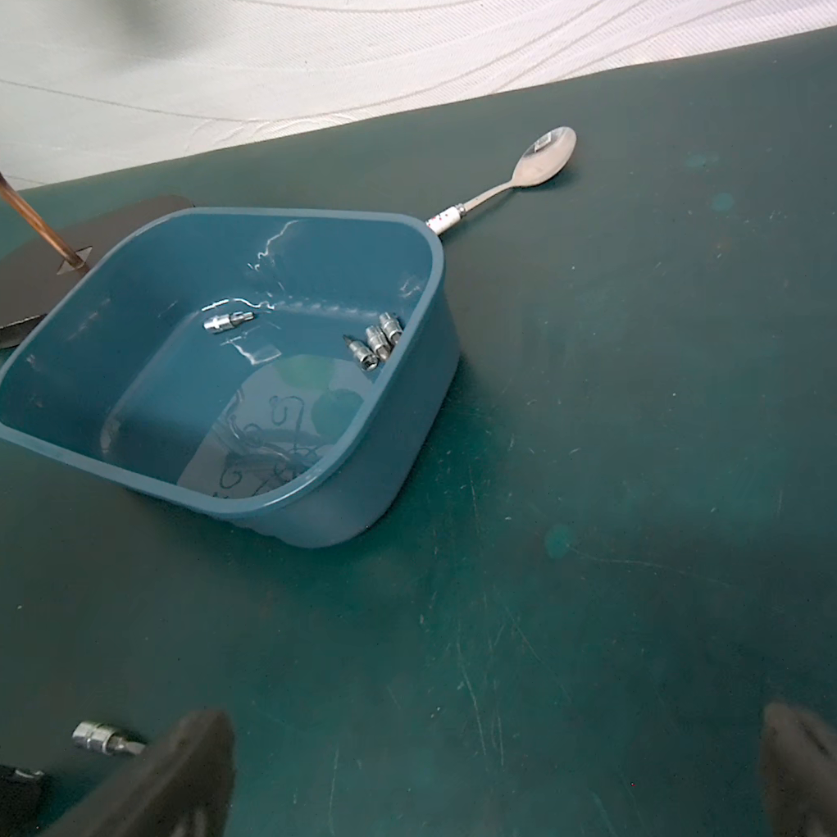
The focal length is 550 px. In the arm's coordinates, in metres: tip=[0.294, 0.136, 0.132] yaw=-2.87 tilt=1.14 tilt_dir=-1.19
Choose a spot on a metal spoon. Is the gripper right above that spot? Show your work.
Metal spoon: at (543, 156)
Going straight down, the gripper lands at: (568, 822)
Gap right in the image ≈ 0.020 m (measured parallel to the ground, though from here the point appears left of the landing spot)
Gap up in the image ≈ 0.366 m
Image right, in the arm's axes = (cos(yaw), sin(yaw)) = (cos(-2.87), sin(-2.87)) = (-0.963, -0.268)
Image up, in the arm's axes = (-sin(yaw), cos(yaw)) = (0.268, -0.963)
Move = gap right × image right + gap up × image up = 0.020 × (-0.963, -0.268) + 0.366 × (0.268, -0.963) = (0.079, -0.358) m
Target = tip + move = (0.294, 0.136) + (0.079, -0.358) = (0.373, -0.222) m
Distance to move = √(0.079² + (-0.358)²) = 0.367 m
Lined up (within 0.02 m)? 0.367 ≥ 0.02, so no
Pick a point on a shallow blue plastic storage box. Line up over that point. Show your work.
Shallow blue plastic storage box: at (415, 442)
Going straight down, the gripper lands at: (568, 822)
Gap right in the image ≈ -0.059 m
Gap up in the image ≈ 0.148 m
Image right, in the arm's axes = (cos(yaw), sin(yaw)) = (cos(-2.87), sin(-2.87)) = (-0.963, -0.268)
Image up, in the arm's axes = (-sin(yaw), cos(yaw)) = (0.268, -0.963)
Move = gap right × image right + gap up × image up = -0.059 × (-0.963, -0.268) + 0.148 × (0.268, -0.963) = (0.096, -0.127) m
Target = tip + move = (0.294, 0.136) + (0.096, -0.127) = (0.390, 0.009) m
Distance to move = √(0.096² + (-0.127)²) = 0.159 m
Already lined up (within 0.02 m)? 0.159 ≥ 0.02, so no
